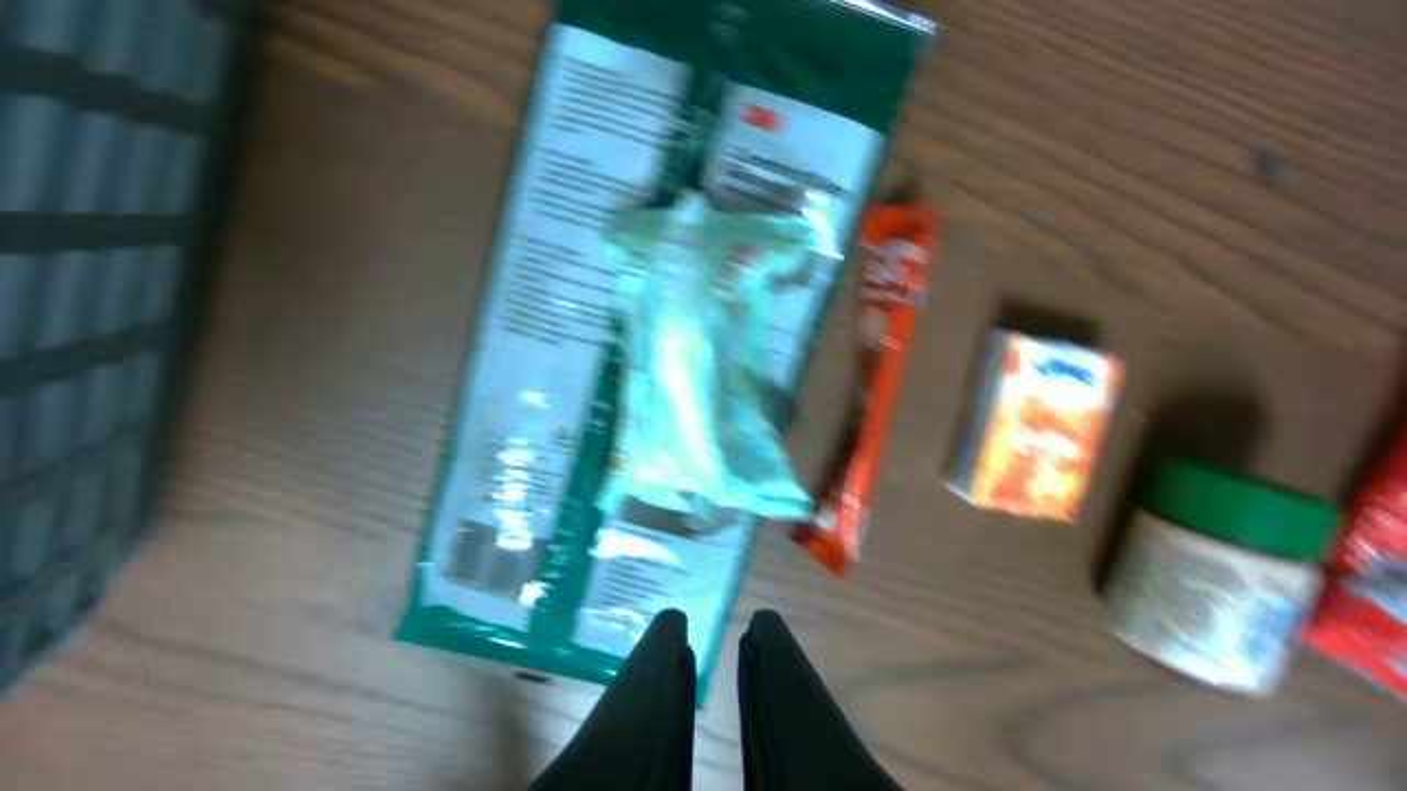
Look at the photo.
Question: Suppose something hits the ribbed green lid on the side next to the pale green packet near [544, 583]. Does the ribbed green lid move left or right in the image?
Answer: right

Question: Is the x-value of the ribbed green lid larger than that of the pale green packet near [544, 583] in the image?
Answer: yes

